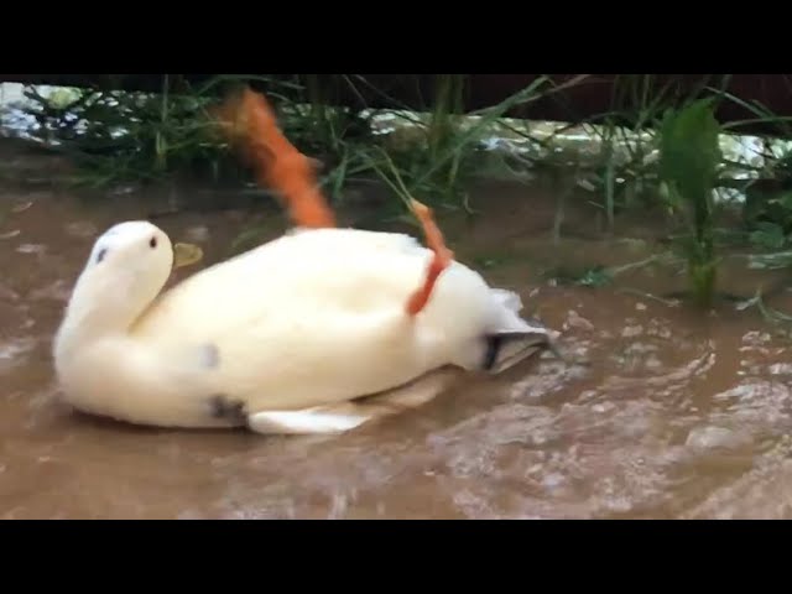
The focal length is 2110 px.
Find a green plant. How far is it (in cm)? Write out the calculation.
Pixel: (694, 187)
Edges: (687, 105), (704, 306)
Size in pixels = √((704 − 687)² + (306 − 105)²) = 202 px
Real size ≈ 22.0 cm
Distance from the camera = focal length × real size ÷ size in pixels = 2110 × 22.0 ÷ 202 = 229.8 cm
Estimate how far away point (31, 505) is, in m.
1.955
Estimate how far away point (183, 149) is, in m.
2.897
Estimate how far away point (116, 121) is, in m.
2.975
